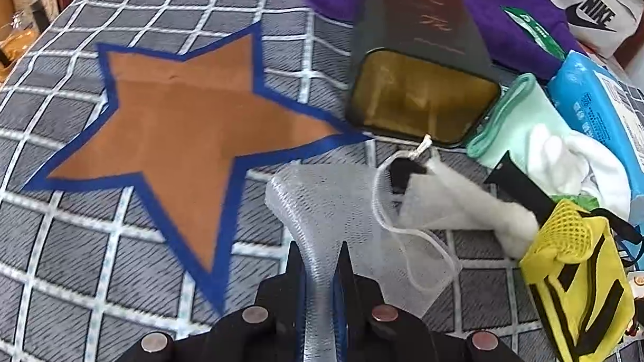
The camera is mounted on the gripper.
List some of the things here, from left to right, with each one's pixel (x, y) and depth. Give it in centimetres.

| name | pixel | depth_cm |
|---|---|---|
| brown star | [185, 131] | 17.0 |
| mint green cloth | [508, 127] | 18.4 |

